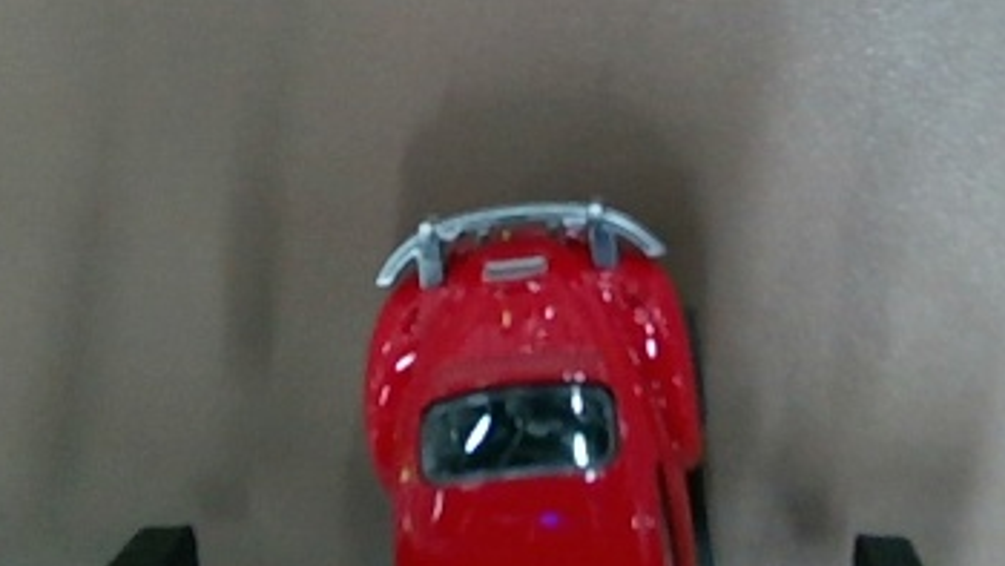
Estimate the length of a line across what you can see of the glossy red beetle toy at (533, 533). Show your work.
Physical size ~ 3.9 cm
Endpoints: (398, 547), (701, 517)
Apparent size = sqrt((701 - 398)**2 + (547 - 517)**2) = 304 px
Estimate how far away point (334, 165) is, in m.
0.164
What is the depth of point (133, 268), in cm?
16.7
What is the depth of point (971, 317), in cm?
16.4
